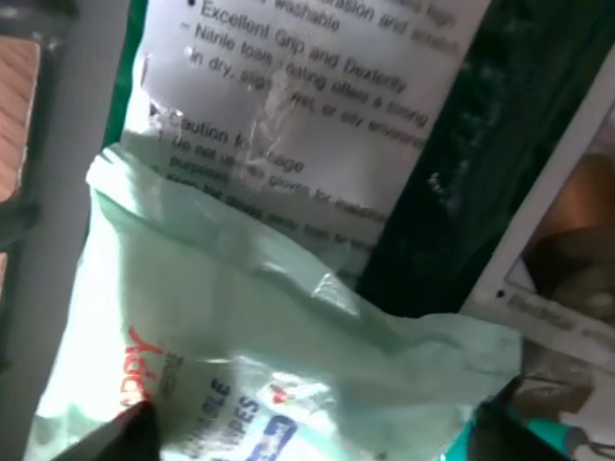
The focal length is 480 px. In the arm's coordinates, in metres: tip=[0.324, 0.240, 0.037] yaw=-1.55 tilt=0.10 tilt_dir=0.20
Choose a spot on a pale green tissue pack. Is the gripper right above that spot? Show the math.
Pale green tissue pack: pixel (315, 392)
Where the gripper would land: (311, 428)
Error right in the image ≈ 0.000 m
Error up in the image ≈ 0.013 m
Image right, in the arm's axes = (cos(yaw), sin(yaw)) = (cos(-1.55), sin(-1.55)) = (0.021, -1.000)
Image up, in the arm's axes = (-sin(yaw), cos(yaw)) = (1.000, 0.021)
Move = error right × image right + error up × image up = 0.000 × (0.021, -1.000) + 0.013 × (1.000, 0.021) = (0.013, 0.000) m
Goal = tip + move = (0.324, 0.240) + (0.013, 0.000) = (0.337, 0.240) m
Distance to move = √(0.013² + 0.000²) = 0.013 m
Lined up (within 0.02 m)? 0.013 < 0.02, so yes
